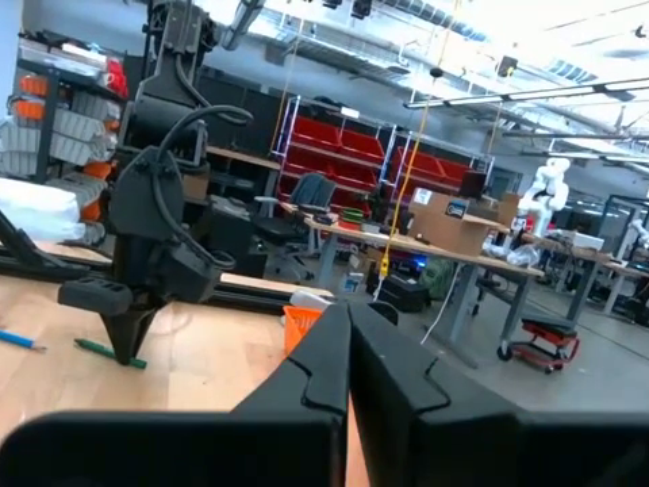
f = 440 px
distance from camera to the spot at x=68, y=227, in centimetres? Around 204.6 centimetres.
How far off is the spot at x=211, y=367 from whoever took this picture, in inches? Around 19.7 inches.
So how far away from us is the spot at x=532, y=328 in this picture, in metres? The depth is 3.505 metres.
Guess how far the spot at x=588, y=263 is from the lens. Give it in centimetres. Close to 349.8 centimetres.
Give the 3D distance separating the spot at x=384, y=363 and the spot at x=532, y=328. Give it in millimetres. The distance is about 3846 millimetres.
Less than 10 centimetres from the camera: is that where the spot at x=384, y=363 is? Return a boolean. True
